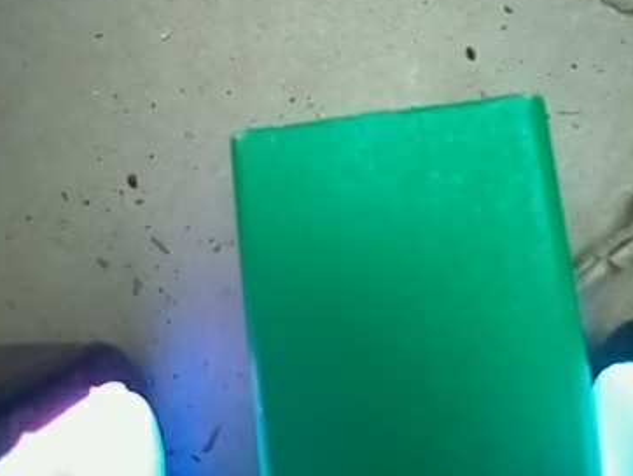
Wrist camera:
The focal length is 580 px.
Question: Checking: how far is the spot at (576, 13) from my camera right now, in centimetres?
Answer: About 6.3 cm.

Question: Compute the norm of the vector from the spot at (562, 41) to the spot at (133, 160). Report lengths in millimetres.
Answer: Around 51 mm, point to point.

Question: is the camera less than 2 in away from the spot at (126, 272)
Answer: no

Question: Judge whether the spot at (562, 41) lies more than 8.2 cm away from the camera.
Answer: no

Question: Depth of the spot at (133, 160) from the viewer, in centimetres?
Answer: Approximately 6.5 cm.

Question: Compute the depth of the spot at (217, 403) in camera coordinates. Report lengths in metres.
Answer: The depth is 0.066 m.

